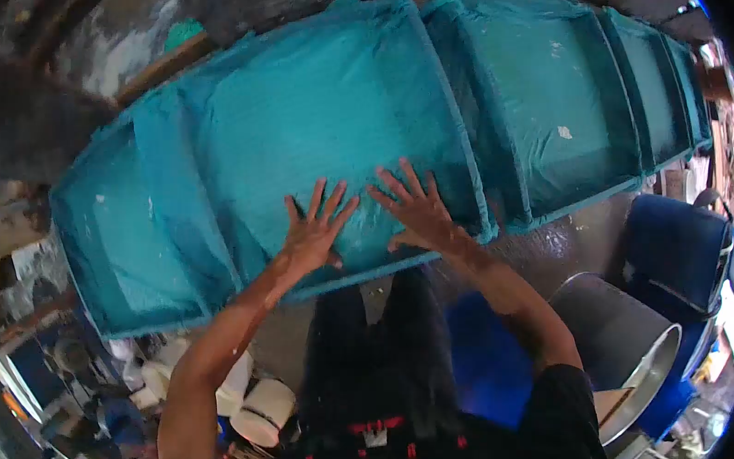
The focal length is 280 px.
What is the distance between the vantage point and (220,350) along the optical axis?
12.08 inches

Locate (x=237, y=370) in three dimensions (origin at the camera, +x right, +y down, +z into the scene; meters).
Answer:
(-0.691, 0.774, 1.282)

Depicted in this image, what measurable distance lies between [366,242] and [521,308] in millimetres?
334

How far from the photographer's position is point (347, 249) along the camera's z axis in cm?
57.3

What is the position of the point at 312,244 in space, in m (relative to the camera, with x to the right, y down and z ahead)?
(-0.095, 0.025, 0.487)

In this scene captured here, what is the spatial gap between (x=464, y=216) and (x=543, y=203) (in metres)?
0.240

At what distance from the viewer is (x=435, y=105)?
0.516m

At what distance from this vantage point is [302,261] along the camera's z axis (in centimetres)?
47.0

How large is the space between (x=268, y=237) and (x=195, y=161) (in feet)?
0.730

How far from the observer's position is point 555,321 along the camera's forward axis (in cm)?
31.0

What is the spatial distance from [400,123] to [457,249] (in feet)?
0.872

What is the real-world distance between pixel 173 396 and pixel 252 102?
53.4cm

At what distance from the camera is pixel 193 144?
18.31 inches

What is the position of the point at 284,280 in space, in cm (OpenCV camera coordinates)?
(-13.1, 8.1, 43.1)

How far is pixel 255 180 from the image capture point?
0.533 m

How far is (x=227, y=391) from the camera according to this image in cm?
114.8

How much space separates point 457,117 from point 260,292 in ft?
1.482

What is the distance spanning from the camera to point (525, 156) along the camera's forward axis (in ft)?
1.787
